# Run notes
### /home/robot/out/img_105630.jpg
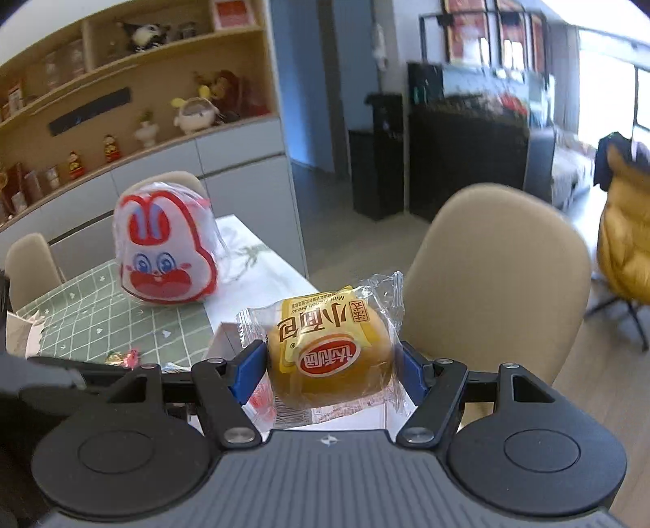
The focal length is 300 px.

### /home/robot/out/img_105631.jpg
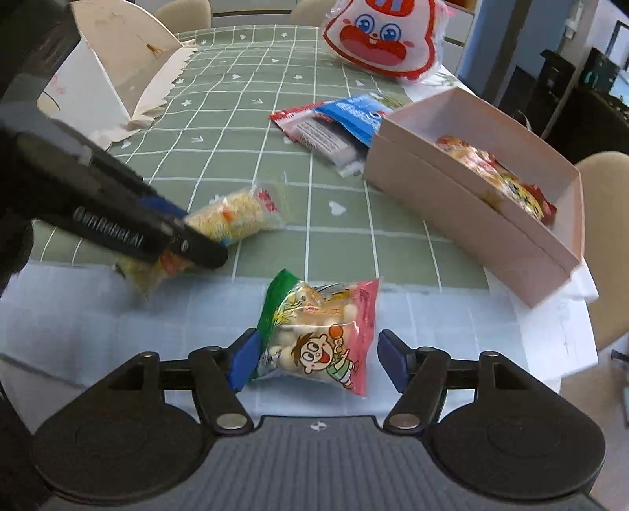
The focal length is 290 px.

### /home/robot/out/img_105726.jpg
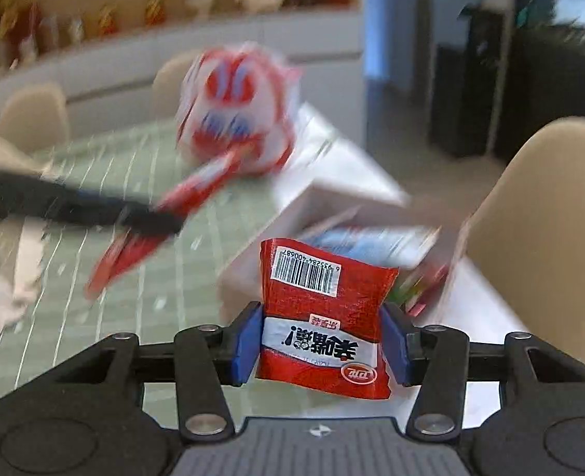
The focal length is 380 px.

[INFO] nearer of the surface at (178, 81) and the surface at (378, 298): the surface at (378, 298)
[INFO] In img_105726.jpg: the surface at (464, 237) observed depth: 0.379 m
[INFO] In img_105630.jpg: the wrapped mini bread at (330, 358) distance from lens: 0.115 m
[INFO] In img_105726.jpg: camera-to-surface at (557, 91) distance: 1.613 m
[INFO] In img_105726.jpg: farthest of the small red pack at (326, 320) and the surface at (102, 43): the surface at (102, 43)
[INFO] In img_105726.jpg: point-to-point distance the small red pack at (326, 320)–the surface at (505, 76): 2.485 m
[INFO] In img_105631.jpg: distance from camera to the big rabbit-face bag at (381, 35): 0.368 m
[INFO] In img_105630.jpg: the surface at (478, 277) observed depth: 0.539 m
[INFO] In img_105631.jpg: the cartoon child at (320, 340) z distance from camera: 0.132 m
